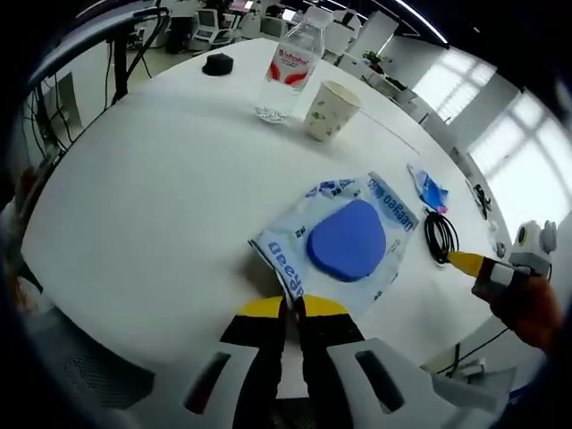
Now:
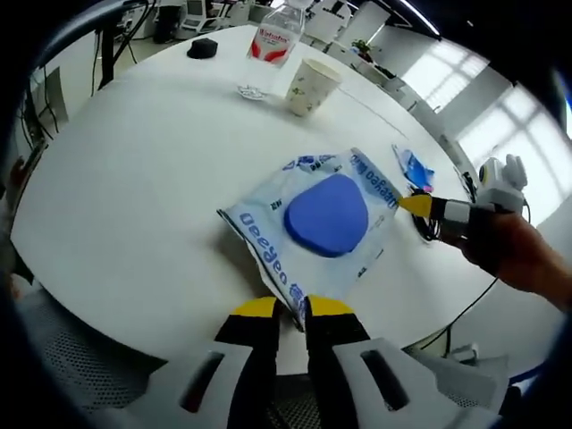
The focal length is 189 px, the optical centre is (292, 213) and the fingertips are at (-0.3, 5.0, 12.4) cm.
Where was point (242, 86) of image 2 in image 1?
[260, 107]
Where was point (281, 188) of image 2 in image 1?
[305, 215]
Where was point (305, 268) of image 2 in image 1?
[325, 293]
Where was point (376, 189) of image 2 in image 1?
[394, 212]
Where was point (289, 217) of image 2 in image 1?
[311, 244]
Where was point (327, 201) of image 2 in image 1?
[347, 227]
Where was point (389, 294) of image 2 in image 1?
[401, 317]
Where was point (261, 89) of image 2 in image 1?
[280, 112]
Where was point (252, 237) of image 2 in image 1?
[279, 266]
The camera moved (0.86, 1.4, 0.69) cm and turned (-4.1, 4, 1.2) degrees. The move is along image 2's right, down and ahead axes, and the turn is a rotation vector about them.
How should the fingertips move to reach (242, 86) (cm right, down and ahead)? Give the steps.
Match in image 1: (260, 107)
Lens distortion: too large to triangulate
Depth by eye ≈ 21.7 cm
Right of the camera ≈ -7.1 cm
Down from the camera ≈ -18.0 cm
Offset = (right, down, depth) − fingertips = (-7.1, -18.0, 21.7) − (-0.3, 5.0, 12.4) = (-6.8, -23.0, 9.3) cm
Between the fingers? no
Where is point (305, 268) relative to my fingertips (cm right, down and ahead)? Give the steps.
Match in image 1: (325, 293)
Lens distortion: too large to triangulate
Depth by eye ≈ 15.1 cm
Right of the camera = (x − centre x) × depth ÷ focal length = (305 − 292) × 15.1 ÷ 189 = 1.0 cm
Down from the camera = (y − centre y) × depth ÷ focal length = (268 − 213) × 15.1 ÷ 189 = 4.4 cm
Offset = (right, down, depth) − fingertips = (1.0, 4.4, 15.1) − (-0.3, 5.0, 12.4) = (1.3, -0.6, 2.7) cm
Between the fingers? no
